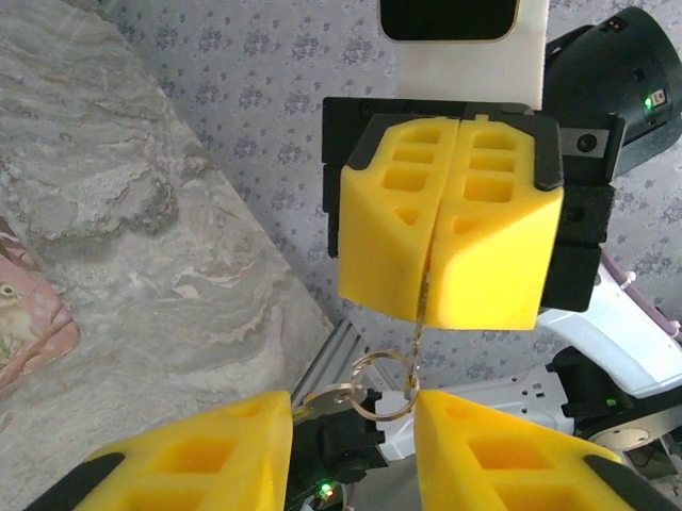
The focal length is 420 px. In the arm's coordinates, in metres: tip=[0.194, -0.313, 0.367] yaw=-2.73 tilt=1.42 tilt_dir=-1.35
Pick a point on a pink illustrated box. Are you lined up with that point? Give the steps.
Pink illustrated box: pixel (27, 319)
Spot straight below the gripper: below the image
Offset right in the image: about -0.048 m
Offset up in the image: about 0.148 m
Image right, in the arm's axes = (cos(yaw), sin(yaw)) = (cos(-2.73), sin(-2.73)) = (-0.916, -0.400)
Image up, in the arm's axes = (-sin(yaw), cos(yaw)) = (0.400, -0.916)
Move = offset right * image right + offset up * image up = -0.048 * (-0.916, -0.400) + 0.148 * (0.400, -0.916) = (0.103, -0.116) m
Goal = tip + move = (0.194, -0.313) + (0.103, -0.116) = (0.297, -0.429) m
Distance to move = sqrt(0.103^2 + (-0.116)^2) = 0.155 m
Lined up (within 0.02 m)? 0.155 >= 0.02, so no
